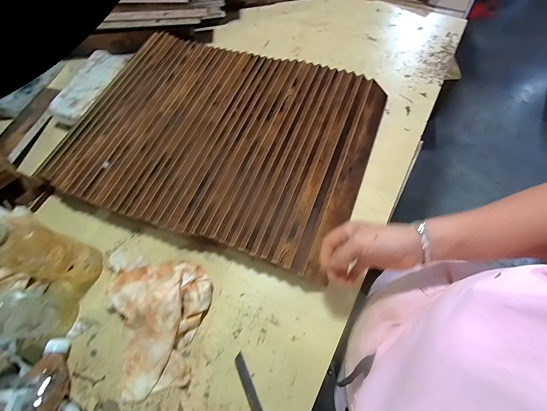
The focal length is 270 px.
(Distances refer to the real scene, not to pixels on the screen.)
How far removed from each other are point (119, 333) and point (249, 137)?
1.418 feet

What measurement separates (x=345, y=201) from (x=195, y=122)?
1.179ft

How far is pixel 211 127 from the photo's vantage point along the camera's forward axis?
22.53 inches

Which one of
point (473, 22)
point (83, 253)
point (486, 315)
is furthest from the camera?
point (473, 22)

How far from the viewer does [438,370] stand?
210mm

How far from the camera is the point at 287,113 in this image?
57.0 cm

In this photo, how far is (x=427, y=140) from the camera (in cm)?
154.5

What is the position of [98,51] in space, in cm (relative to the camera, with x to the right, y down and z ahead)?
(-44.9, -39.4, 68.6)

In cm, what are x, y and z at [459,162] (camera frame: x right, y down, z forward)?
(107.7, -24.8, 151.9)

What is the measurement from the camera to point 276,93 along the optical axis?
23.47 inches

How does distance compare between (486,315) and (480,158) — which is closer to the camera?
(486,315)

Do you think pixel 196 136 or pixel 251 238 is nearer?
pixel 251 238

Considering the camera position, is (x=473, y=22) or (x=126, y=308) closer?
(x=126, y=308)

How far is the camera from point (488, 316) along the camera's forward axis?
197 mm

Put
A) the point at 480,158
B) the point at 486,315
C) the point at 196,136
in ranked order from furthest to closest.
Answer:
1. the point at 480,158
2. the point at 196,136
3. the point at 486,315

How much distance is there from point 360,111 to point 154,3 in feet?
2.04

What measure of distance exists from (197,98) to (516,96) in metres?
2.21

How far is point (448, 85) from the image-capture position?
1.69 m

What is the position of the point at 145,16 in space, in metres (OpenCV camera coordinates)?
(-0.325, -0.478, 0.674)

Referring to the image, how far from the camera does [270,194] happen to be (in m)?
0.50

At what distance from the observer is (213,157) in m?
0.54

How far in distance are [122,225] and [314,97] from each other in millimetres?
491

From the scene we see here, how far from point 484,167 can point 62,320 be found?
1937mm
